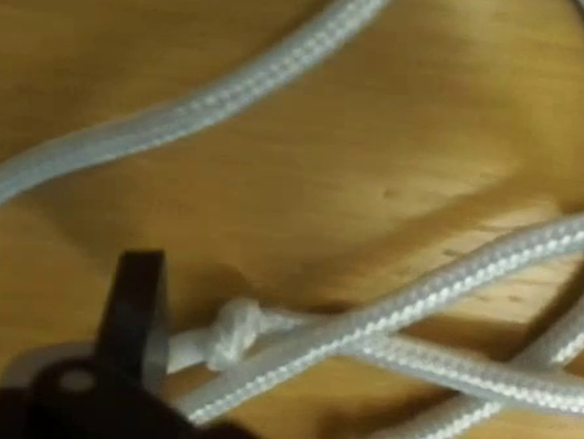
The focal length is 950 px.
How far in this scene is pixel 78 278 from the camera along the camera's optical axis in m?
0.177

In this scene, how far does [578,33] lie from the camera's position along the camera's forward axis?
0.166 m

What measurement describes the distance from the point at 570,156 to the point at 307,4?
0.184 feet

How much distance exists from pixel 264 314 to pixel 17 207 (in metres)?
0.050

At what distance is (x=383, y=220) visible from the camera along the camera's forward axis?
0.178 m

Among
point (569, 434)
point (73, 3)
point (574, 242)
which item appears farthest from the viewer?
point (569, 434)

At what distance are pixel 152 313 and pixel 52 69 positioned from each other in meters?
0.051

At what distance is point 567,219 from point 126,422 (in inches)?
3.96

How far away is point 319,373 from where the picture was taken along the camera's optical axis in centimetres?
19.0

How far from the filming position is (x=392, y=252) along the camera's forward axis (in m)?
0.180

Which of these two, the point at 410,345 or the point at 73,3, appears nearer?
the point at 73,3

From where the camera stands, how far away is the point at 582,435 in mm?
200

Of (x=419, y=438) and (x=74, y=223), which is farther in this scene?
(x=419, y=438)

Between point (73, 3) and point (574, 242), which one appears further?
point (574, 242)

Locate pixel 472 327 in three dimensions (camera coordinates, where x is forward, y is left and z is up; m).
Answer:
(0.188, -0.035, -0.021)

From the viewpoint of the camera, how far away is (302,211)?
17.5 cm

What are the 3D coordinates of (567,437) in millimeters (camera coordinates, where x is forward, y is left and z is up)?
(200, -56, -44)

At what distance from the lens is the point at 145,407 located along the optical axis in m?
0.111

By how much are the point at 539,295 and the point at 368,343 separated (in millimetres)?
34

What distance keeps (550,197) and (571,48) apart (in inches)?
1.10

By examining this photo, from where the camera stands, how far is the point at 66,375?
0.115 m

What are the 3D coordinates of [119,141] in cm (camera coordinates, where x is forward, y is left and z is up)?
(16.4, 3.0, 1.4)

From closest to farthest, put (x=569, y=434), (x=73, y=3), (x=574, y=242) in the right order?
(x=73, y=3)
(x=574, y=242)
(x=569, y=434)
